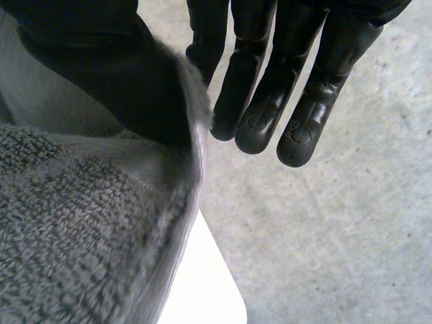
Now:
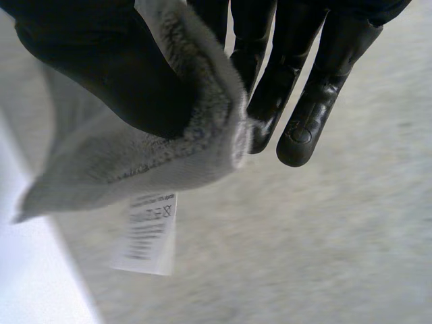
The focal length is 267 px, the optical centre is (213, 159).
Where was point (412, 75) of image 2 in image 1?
out of view
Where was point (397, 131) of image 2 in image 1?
out of view
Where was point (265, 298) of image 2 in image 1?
[401, 297]
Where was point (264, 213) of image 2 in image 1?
[400, 216]
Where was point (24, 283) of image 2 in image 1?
[204, 256]
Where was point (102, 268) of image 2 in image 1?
[251, 250]
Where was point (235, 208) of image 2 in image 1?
[368, 210]
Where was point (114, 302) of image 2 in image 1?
[261, 277]
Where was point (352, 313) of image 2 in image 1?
out of view
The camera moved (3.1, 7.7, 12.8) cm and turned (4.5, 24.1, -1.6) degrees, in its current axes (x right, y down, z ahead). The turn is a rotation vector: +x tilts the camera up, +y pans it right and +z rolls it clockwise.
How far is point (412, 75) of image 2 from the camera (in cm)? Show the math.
In image 1: out of view, so can't triangulate
Depth ≈ 65.4 cm
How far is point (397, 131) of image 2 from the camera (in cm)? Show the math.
In image 1: out of view, so can't triangulate
Depth ≈ 65.6 cm
